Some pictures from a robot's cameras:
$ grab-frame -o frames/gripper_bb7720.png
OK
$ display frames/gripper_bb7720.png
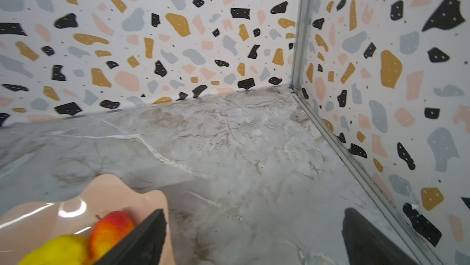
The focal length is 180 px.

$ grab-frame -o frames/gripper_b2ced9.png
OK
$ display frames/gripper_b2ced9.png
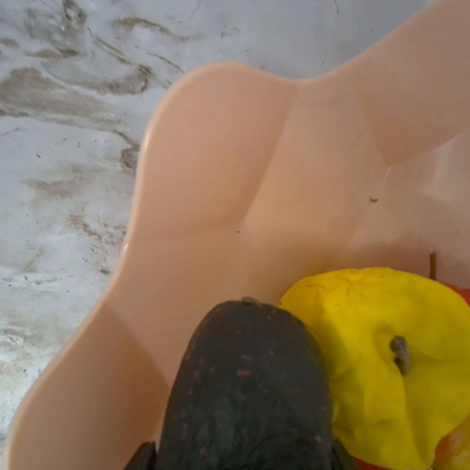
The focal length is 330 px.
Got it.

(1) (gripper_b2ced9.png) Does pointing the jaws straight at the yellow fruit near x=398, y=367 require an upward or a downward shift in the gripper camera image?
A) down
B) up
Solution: B)
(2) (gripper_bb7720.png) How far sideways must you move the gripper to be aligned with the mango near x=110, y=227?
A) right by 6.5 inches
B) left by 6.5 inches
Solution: B)
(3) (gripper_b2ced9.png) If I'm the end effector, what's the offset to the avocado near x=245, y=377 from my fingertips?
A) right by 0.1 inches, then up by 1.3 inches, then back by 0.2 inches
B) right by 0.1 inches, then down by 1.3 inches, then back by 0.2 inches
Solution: A)
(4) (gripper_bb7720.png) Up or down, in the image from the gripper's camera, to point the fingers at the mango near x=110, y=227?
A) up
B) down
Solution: B)
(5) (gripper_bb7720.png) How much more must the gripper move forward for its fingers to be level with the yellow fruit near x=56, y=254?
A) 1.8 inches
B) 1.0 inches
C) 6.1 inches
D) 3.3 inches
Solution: A)
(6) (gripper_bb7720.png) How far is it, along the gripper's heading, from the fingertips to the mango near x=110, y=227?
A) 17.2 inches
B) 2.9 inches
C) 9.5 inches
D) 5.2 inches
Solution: B)
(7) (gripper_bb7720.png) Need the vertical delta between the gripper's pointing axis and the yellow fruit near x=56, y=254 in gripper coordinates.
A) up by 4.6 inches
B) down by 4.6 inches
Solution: B)
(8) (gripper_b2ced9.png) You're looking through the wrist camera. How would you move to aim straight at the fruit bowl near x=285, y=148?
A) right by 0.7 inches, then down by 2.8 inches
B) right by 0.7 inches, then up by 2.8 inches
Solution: B)
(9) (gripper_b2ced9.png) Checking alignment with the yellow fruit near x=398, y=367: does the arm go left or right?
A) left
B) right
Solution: B)
